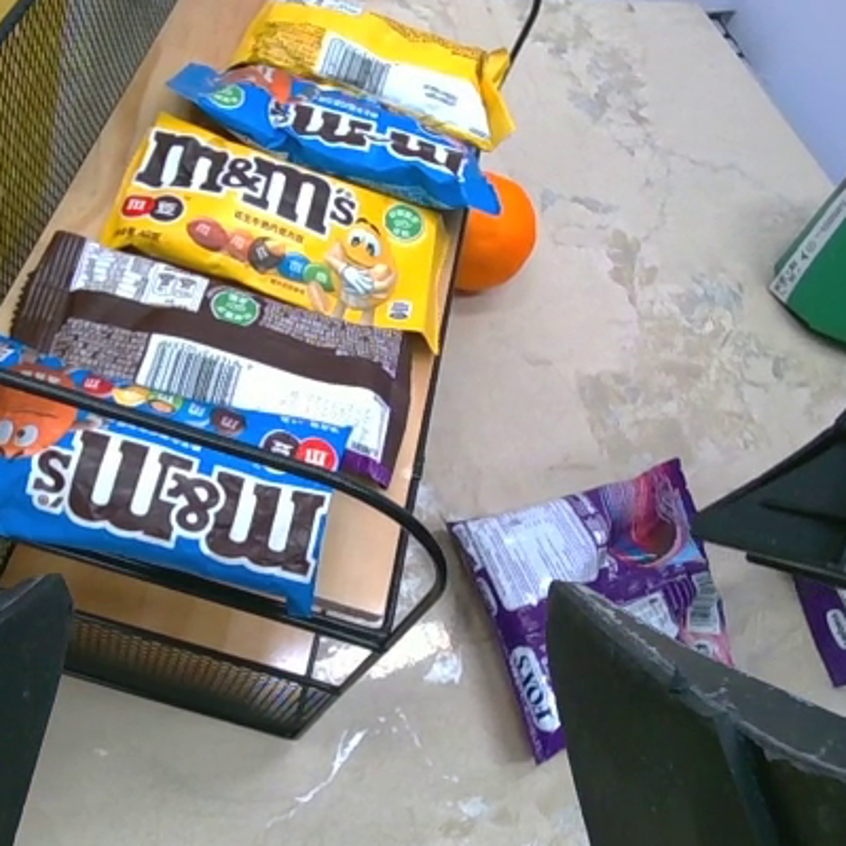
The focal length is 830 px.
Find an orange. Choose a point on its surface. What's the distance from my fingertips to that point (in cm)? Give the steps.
Where the fingertips would meet: pixel (304, 597), depth ≈ 14.8 cm
Orange: pixel (498, 242), depth ≈ 51.0 cm
Ahead = object depth - fingertip depth = 51.0 - 14.8 = 36.2 cm
Right of the fingertips ≈ 10.0 cm
Down from the fingertips ≈ -16.0 cm
Distance = √(ahead² + right² + down²) = √(36.2² + 10.0² + (-16.0)²) = 40.8 cm
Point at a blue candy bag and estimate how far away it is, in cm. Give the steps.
Pixel: (324, 127)
Edge pixels: (174, 76), (490, 184)
Size in the image = √((490 - 174)² + (184 - 76)²) = 334 px
True size ≈ 13.2 cm
Distance from the camera = focal length · true size / size in the image = 830 · 13.2 / 334 = 32.8 cm
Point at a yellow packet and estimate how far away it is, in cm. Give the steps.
Pixel: (212, 206)
Edge pixels: (125, 176), (439, 277)
Size in the image = √((439 - 125)² + (277 - 176)²) = 330 px
True size ≈ 12.1 cm
Distance from the camera = focal length · true size / size in the image = 830 · 12.1 / 330 = 30.4 cm
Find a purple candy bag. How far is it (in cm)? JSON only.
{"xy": [616, 538], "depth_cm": 46.6}
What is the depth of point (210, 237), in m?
0.289
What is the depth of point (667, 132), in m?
0.726
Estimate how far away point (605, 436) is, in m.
0.540
